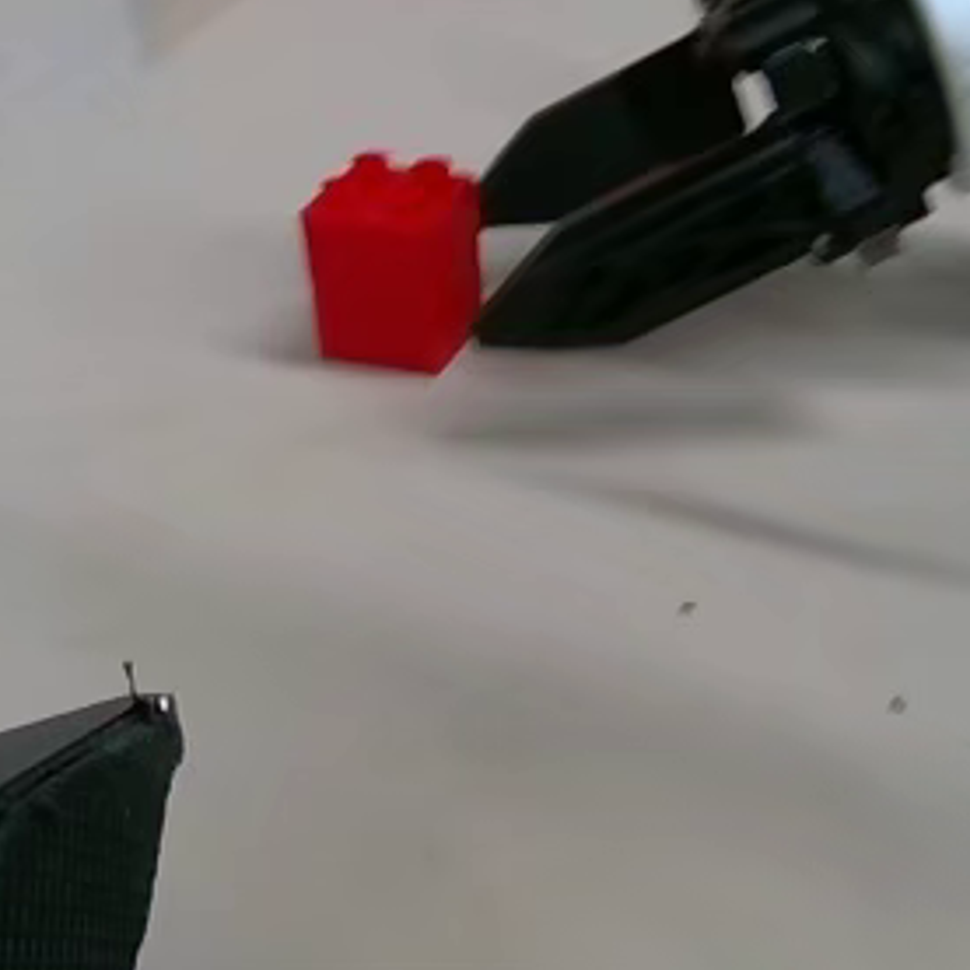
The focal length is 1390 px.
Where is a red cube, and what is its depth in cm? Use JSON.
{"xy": [390, 236], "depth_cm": 29.5}
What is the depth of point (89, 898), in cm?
8.2
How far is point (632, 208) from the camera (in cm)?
29.1
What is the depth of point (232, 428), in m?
0.30
